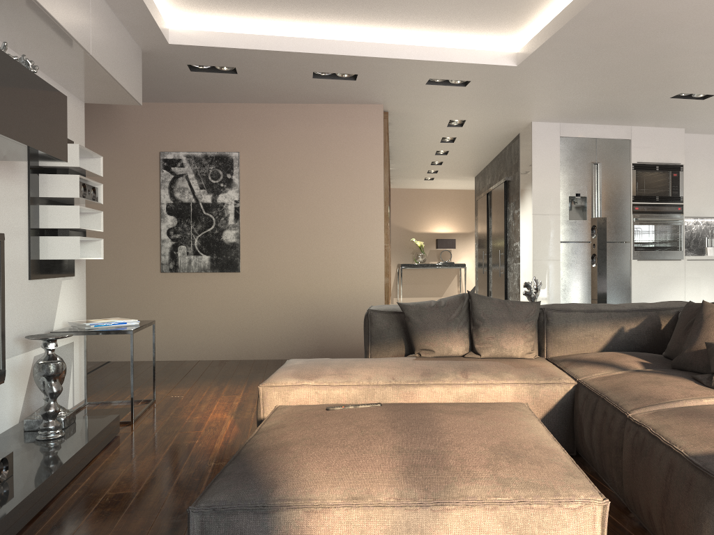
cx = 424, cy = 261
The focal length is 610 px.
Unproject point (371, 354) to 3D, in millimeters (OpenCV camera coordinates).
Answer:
(-322, 562, 3710)

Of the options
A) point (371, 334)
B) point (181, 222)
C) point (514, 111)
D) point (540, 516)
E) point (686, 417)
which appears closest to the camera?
point (540, 516)

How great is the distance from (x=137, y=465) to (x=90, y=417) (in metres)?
0.68

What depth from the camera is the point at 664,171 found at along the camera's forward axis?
7162 mm

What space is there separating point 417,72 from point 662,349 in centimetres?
286

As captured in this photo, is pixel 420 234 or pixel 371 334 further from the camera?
pixel 420 234

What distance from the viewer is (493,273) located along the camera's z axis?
30.2 ft

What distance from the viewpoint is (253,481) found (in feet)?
5.30

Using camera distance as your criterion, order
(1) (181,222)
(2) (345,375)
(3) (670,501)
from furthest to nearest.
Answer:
(1) (181,222), (2) (345,375), (3) (670,501)

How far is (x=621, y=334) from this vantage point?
368 cm

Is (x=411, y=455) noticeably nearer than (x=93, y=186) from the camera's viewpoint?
Yes

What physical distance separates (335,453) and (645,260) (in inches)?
238

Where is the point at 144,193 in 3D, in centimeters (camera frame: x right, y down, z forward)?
(-270, -66, 593)

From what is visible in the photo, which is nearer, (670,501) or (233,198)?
(670,501)

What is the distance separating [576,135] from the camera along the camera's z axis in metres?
6.92

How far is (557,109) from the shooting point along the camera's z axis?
624 centimetres

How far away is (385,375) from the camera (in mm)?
3057

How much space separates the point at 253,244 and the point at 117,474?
133 inches

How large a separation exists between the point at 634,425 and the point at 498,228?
6.53 metres

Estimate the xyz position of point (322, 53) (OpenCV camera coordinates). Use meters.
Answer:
(-0.75, -1.54, 4.53)

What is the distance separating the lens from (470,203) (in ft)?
44.6

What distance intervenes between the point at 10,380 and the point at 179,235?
2.86 meters

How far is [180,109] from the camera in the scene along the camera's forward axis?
5.94 meters
